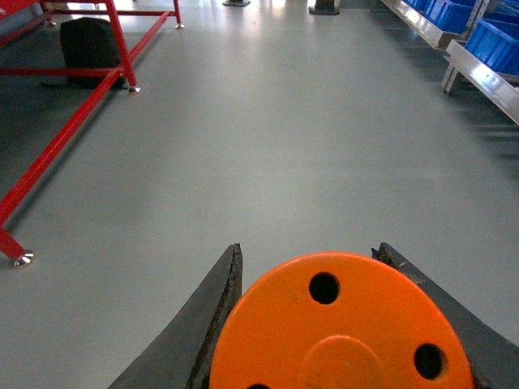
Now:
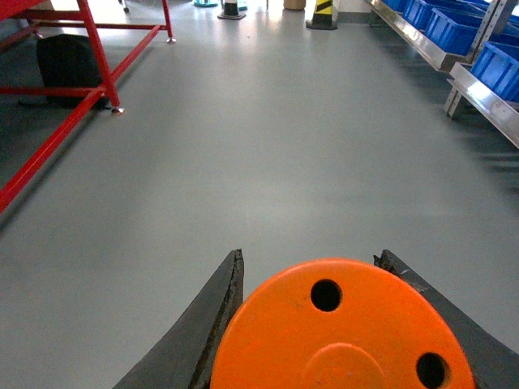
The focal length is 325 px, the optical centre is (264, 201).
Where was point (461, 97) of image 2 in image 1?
[457, 73]
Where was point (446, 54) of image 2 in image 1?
[443, 33]
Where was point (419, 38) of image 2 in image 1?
[419, 19]
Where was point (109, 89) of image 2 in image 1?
[126, 69]
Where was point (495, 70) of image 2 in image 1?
[487, 44]
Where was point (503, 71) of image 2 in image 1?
[494, 45]
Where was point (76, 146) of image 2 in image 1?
[98, 121]
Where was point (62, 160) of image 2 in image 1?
[86, 133]
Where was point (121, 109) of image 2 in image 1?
[137, 89]
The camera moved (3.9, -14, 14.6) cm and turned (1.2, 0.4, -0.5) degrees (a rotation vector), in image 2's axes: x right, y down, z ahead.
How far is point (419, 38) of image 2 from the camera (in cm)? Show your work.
Same point in image 1: (419, 19)
Lens distortion: small
Without the rotation = (419, 19) rotated by (-1.2, -0.4, 0.5) degrees = (416, 30)
Shift in y = 30 - 38 = -8 px, too small to triangulate
Estimated depth ≈ 218.2 cm
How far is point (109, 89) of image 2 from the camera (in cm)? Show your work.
Same point in image 1: (126, 69)
Lens distortion: small
Without the rotation = (126, 69) rotated by (-1.2, -0.4, 0.5) degrees = (126, 75)
Shift in x = 126 - 109 = 17 px
Pixels from centre = 126 - 264 = -138 px
Depth = (focal length · move right - pixels from centre · move ahead) / shift = (325 · 3.9 - (-138) · 14.6) / 17 = (1267.5 - (-2014.8)) / 17 = 3282.3 / 17 = 193.1 cm
